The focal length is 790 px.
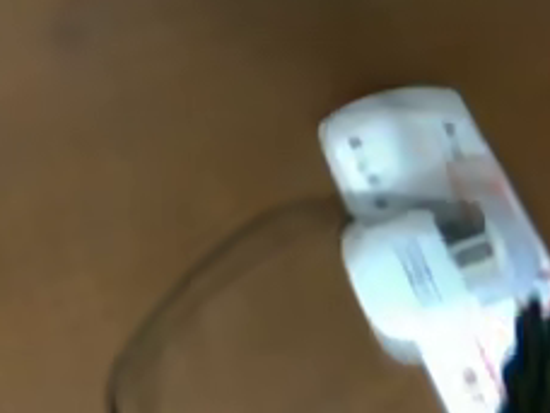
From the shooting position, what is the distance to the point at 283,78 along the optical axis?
0.418 metres

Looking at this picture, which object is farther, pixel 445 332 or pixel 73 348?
pixel 73 348

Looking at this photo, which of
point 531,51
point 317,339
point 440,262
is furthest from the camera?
point 531,51

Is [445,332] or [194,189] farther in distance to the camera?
[194,189]

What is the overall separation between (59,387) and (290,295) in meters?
0.122

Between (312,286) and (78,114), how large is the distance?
0.154 meters

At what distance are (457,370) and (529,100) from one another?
137 millimetres

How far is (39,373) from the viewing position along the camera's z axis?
1.270ft

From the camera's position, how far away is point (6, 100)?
16.79 inches

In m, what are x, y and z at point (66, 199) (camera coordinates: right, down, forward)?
(-0.111, -0.003, 0.410)

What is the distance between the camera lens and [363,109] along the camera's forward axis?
0.382 meters

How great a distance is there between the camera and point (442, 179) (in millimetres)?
369

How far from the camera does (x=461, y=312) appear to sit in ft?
1.090

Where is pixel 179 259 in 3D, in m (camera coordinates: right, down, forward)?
(-0.049, 0.027, 0.398)

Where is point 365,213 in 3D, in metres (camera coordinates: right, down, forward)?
(0.038, 0.002, 0.370)

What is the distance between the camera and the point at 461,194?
1.200 ft

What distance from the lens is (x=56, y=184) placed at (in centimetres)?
41.2

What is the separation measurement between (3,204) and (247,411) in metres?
0.166

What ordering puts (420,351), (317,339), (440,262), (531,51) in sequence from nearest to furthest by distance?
1. (440,262)
2. (420,351)
3. (317,339)
4. (531,51)

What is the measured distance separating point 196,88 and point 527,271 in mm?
181

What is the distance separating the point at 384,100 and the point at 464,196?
2.27 inches

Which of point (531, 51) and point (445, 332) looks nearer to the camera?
point (445, 332)

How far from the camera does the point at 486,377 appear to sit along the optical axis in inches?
13.94
